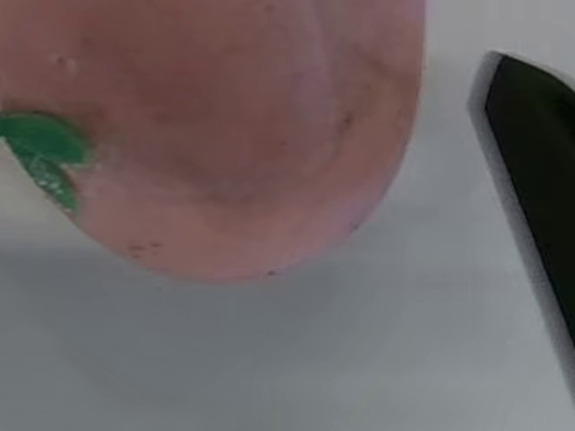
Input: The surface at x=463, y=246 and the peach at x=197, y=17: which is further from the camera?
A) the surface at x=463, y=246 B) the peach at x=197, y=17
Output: A
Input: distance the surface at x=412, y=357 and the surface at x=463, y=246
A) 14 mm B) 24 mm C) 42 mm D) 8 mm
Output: B
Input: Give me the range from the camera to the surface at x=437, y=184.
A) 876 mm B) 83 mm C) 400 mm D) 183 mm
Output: D
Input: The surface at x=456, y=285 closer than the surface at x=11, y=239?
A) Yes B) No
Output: B
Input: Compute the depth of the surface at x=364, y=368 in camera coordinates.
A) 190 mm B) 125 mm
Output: A
